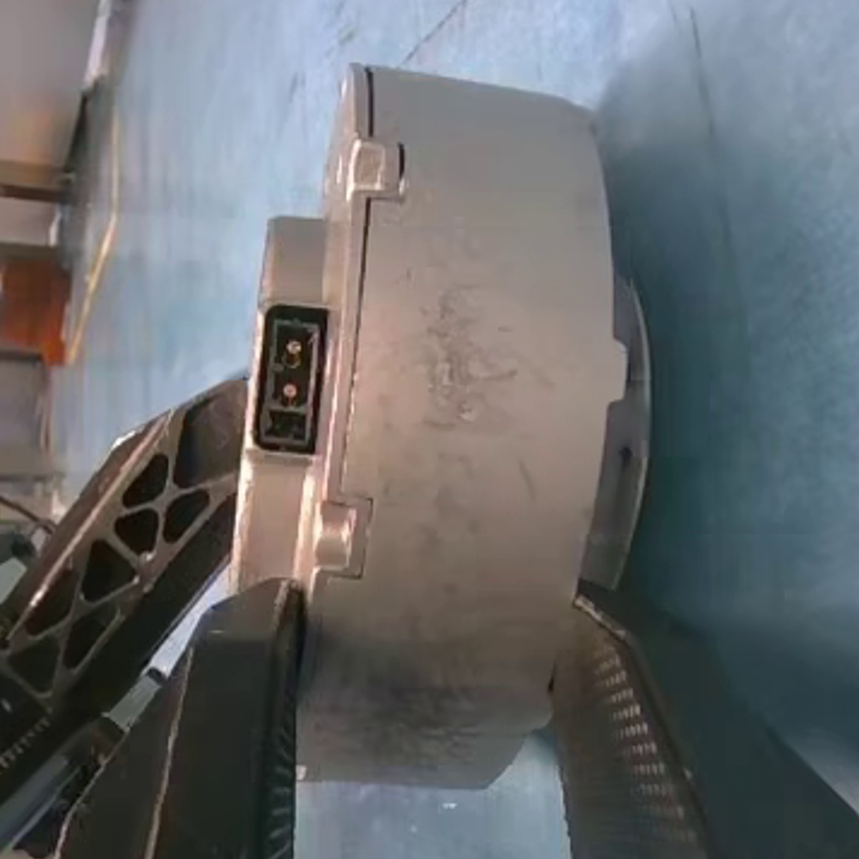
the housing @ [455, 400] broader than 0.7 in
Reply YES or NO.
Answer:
YES
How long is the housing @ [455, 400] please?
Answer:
I make the housing @ [455, 400] about 3 in.
